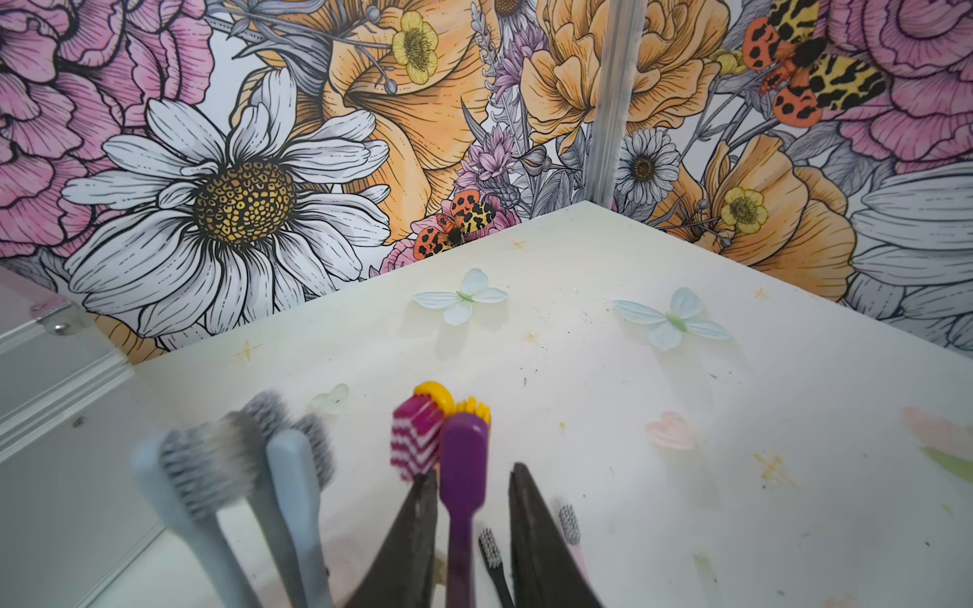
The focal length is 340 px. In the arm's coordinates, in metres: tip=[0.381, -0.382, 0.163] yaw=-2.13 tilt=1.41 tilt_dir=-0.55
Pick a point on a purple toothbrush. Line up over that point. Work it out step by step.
Purple toothbrush: pixel (462, 475)
Spot straight below the gripper: (476, 487)
Offset right in the image ≈ -0.003 m
Offset up in the image ≈ -0.002 m
Image right, in the arm's axes = (cos(yaw), sin(yaw)) = (cos(-2.13), sin(-2.13)) = (-0.531, -0.848)
Image up, in the arm's axes = (-sin(yaw), cos(yaw)) = (0.848, -0.531)
Move = offset right × image right + offset up × image up = -0.003 × (-0.531, -0.848) + (-0.002) × (0.848, -0.531) = (0.000, 0.004) m
Goal = tip + move = (0.381, -0.382) + (0.000, 0.004) = (0.381, -0.378) m
Distance to move = √(0.000² + 0.004²) = 0.004 m
Lined up before the move (within 0.02 m)? 0.004 < 0.02, so yes
